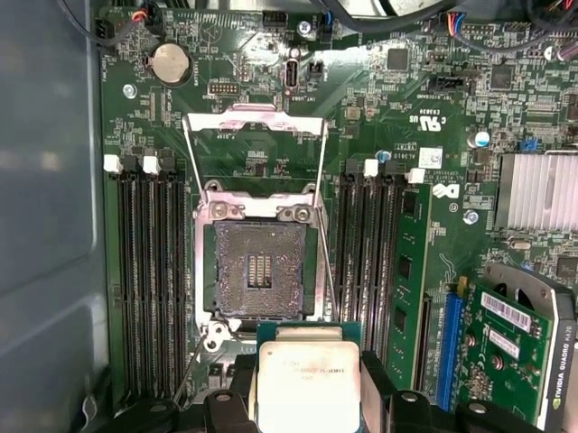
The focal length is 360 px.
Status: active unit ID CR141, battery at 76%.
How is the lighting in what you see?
The scene is brightly lit, with the shiny metal and white parts close to washed out.

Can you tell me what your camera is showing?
I see a green computer motherboard with an open processor socket, memory slots and a graphics card, and a processor held at my gripper.

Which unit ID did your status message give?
The active unit ID is CR141.

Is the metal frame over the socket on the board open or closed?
Open

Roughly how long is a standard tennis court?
About 24 metres

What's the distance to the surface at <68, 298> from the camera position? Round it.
18 centimeters

